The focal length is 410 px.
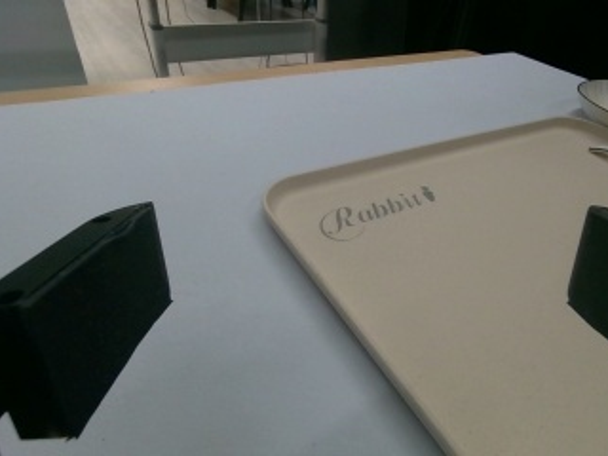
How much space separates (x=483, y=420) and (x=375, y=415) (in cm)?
4.6

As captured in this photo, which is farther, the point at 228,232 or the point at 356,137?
the point at 356,137

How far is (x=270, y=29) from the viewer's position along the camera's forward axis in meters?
1.580

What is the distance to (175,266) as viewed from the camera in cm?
23.8

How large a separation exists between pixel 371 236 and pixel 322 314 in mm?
71

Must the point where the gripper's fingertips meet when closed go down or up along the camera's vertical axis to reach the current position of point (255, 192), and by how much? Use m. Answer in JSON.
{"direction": "up", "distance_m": 0.027}

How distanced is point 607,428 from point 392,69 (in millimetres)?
513

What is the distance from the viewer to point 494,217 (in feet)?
0.932

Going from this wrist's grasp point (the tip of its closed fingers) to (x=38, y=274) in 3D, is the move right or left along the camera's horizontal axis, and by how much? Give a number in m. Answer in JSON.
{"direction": "left", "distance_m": 0.059}

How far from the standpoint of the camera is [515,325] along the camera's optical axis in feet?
0.678

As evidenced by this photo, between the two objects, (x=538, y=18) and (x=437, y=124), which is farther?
(x=538, y=18)

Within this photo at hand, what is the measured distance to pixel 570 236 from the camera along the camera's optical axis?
27.0 centimetres

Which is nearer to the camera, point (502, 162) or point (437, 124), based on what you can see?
point (502, 162)

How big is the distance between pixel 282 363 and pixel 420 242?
0.121 meters

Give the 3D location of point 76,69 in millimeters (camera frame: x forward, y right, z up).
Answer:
(1458, -763, 537)

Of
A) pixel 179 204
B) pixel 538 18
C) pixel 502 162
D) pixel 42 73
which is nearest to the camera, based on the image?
pixel 179 204

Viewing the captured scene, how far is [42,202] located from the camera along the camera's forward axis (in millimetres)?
282

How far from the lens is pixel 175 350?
194 millimetres

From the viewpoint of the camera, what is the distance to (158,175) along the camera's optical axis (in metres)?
0.315

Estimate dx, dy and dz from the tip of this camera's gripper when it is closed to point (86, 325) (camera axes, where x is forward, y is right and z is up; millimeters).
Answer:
(-42, -54, -14)

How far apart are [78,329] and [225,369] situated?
0.129 metres

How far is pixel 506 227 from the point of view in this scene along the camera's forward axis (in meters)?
0.275

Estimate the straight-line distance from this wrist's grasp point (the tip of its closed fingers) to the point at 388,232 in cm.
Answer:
15.9

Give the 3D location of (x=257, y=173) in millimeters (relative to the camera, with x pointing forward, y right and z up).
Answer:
(324, -35, 42)

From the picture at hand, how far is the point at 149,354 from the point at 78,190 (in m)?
0.155

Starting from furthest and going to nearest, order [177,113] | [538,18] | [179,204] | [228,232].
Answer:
[538,18], [177,113], [179,204], [228,232]

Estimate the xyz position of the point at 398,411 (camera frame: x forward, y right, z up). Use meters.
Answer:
(0.172, 0.040, -0.078)
